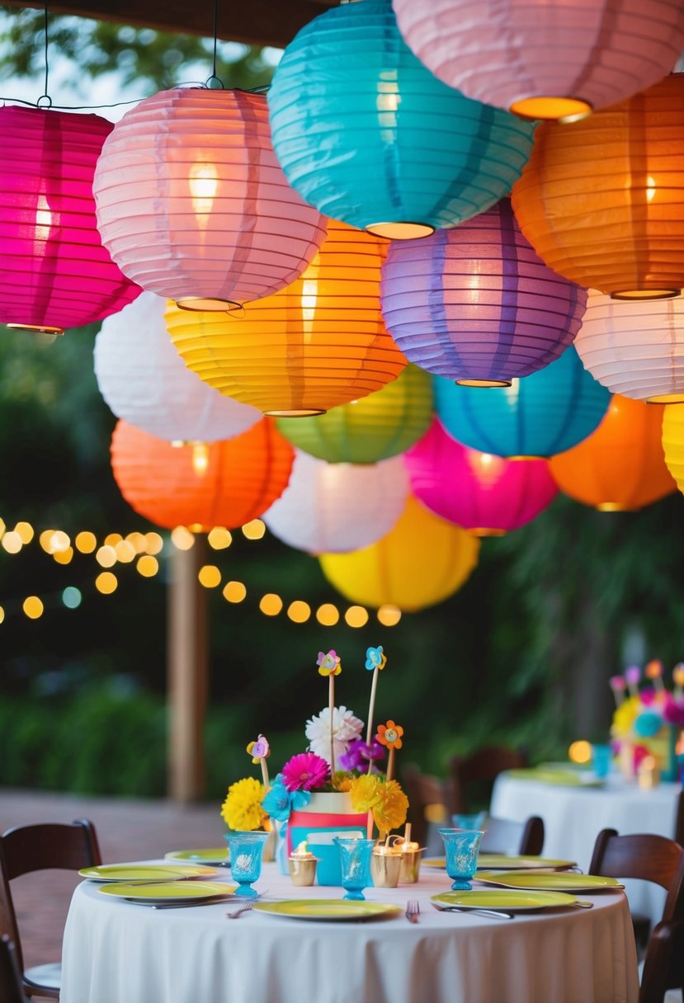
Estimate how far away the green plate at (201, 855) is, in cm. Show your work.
Edge pixels: (164, 857), (229, 857)
True size ≈ 15.4 cm
Size in the image = 229 - 164 = 65 px
Focal length ≈ 1460 px
Distance = focal length * true size / size in the image = 1460 * 15.4 / 65 = 345.9 cm
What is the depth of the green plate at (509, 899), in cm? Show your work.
Edge pixels: (432, 897), (589, 905)
True size ≈ 30.9 cm
Size in the image = sqrt((589 - 432)^2 + (905 - 897)^2) = 157 px
Distance = focal length * true size / size in the image = 1460 * 30.9 / 157 = 287.4 cm
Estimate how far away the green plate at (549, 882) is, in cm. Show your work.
Edge pixels: (476, 875), (624, 887)
True size ≈ 31.9 cm
Size in the image = sqrt((624 - 476)^2 + (887 - 875)^2) = 148 px
Distance = focal length * true size / size in the image = 1460 * 31.9 / 148 = 314.7 cm
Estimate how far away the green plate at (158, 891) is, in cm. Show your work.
Edge pixels: (99, 891), (234, 891)
True size ≈ 26.7 cm
Size in the image = 234 - 99 = 135 px
Distance = focal length * true size / size in the image = 1460 * 26.7 / 135 = 288.8 cm
